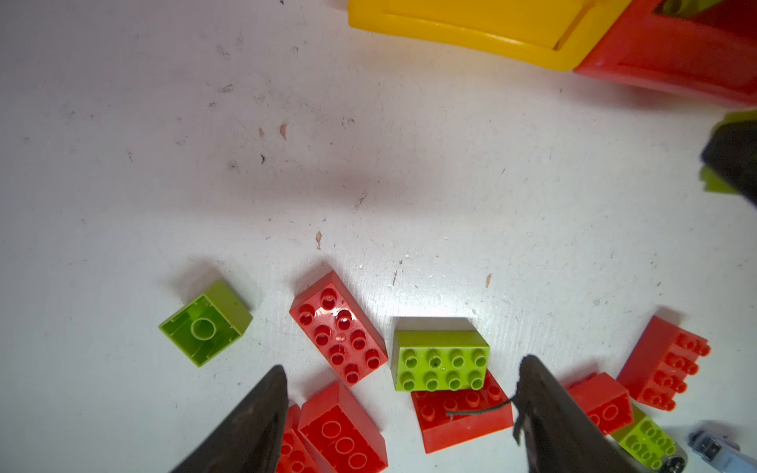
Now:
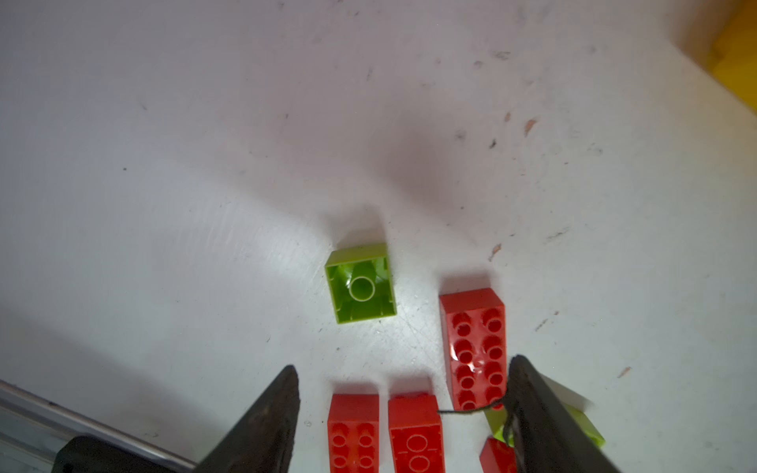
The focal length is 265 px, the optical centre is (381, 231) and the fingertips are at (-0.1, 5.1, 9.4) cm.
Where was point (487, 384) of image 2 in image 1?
[358, 352]
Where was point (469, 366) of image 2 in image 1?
[336, 344]
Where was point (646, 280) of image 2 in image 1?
[457, 199]
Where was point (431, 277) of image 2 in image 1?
[280, 286]
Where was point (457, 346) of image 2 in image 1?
[314, 334]
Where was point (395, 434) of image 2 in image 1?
[307, 431]
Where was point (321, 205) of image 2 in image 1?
[153, 275]
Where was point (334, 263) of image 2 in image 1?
[168, 319]
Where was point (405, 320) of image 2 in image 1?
[281, 332]
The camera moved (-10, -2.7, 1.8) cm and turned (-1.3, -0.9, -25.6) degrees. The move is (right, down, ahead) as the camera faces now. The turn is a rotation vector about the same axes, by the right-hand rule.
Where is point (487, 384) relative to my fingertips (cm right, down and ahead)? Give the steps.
In image 1: (358, 352)
Lens distortion: small
With the camera's turn undone = (358, 352) rotated by (1.3, 0.9, 25.6) degrees = (314, 324)
Shift in x = 314 − 487 = -173 px
Pixels from centre = 314 − 381 = -67 px
Depth = (focal length × move right − pixels from centre × move ahead) ÷ shift = (265 × (-10) − (-67) × 1.8) ÷ (-173) = (-2650 − (-120.6)) ÷ (-173) = -2529.4 ÷ (-173) = 14.6 cm
Right of the camera ≈ 5.9 cm
Down from the camera ≈ 7.9 cm
From the fingertips = (right, down, depth) − fingertips = (5.9, 7.9, 14.6) − (-0.1, 5.1, 9.4) = (6.0, 2.8, 5.2) cm
Between the fingers? no
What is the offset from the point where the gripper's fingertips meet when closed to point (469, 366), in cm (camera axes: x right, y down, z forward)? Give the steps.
In image 1: (336, 344)
Lens distortion: small
With the camera's turn undone = (336, 344) rotated by (1.3, 0.9, 25.6) degrees = (298, 308)
Shift in x = 298 − 469 = -171 px
Pixels from centre = 298 − 381 = -83 px
Depth = (focal length × move right − pixels from centre × move ahead) ÷ shift = (265 × (-10) − (-83) × 1.8) ÷ (-171) = (-2650 − (-149.4)) ÷ (-171) = -2500.6 ÷ (-171) = 14.6 cm
Right of the camera ≈ 4.9 cm
Down from the camera ≈ 6.9 cm
From the fingertips = (right, down, depth) − fingertips = (4.9, 6.9, 14.6) − (-0.1, 5.1, 9.4) = (5.0, 1.8, 5.2) cm
Between the fingers? no
